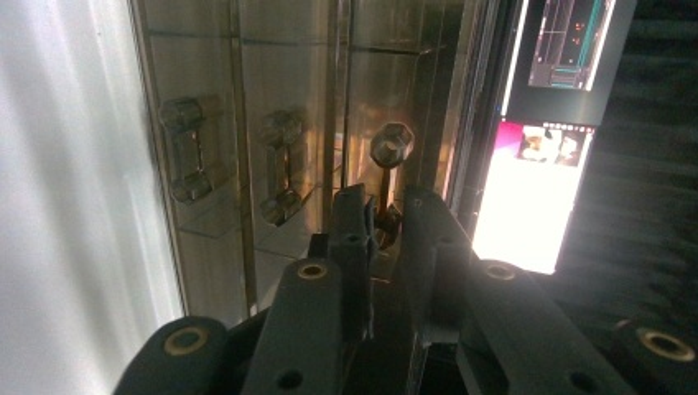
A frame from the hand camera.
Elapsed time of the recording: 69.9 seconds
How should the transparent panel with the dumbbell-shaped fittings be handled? Gently, without striking or scratching it.
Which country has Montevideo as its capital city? Uruguay
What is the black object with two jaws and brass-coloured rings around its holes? It is a robotic or hand-held gripper.
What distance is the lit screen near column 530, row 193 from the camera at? 163 centimetres
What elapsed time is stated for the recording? 69.9 seconds
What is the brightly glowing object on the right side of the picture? It is a lit display screen.
